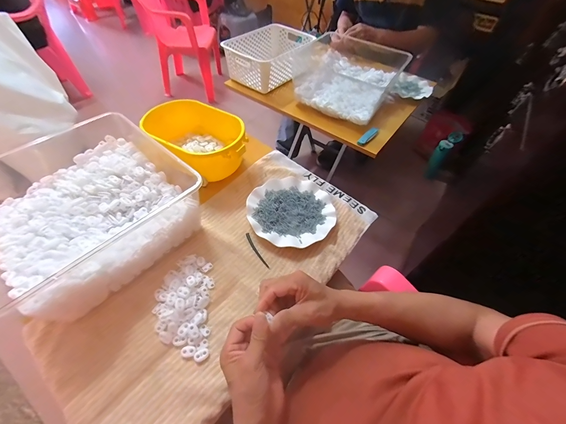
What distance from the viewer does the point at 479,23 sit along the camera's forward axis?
1315mm

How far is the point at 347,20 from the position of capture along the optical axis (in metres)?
1.216

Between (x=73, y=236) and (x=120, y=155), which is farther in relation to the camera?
(x=120, y=155)

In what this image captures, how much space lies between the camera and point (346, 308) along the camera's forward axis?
362 millimetres

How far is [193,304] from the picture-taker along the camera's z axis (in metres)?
0.423

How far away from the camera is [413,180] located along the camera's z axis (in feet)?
4.721

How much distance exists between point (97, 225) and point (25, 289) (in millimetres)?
139

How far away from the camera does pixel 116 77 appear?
65.21 inches

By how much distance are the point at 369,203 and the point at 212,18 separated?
1.966 metres

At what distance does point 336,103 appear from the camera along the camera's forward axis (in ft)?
2.651

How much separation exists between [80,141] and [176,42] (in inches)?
33.63

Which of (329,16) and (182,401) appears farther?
(329,16)

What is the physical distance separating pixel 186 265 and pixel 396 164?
136.7cm

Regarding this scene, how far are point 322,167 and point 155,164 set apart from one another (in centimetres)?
116.9

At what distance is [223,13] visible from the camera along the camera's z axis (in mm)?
2020

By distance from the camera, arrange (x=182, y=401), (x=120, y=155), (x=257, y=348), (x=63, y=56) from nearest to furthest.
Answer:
(x=257, y=348)
(x=182, y=401)
(x=120, y=155)
(x=63, y=56)

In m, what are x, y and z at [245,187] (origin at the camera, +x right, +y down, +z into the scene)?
(-0.090, -0.058, 0.609)

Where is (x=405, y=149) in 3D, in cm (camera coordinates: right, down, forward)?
(76.9, -39.2, 159.3)

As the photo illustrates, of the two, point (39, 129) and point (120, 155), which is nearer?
point (120, 155)

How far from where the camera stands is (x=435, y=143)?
1.650m

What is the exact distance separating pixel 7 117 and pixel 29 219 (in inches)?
41.04

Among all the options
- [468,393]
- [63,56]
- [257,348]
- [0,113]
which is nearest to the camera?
[468,393]

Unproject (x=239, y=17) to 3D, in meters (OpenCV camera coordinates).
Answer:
(-0.345, -1.532, 2.003)
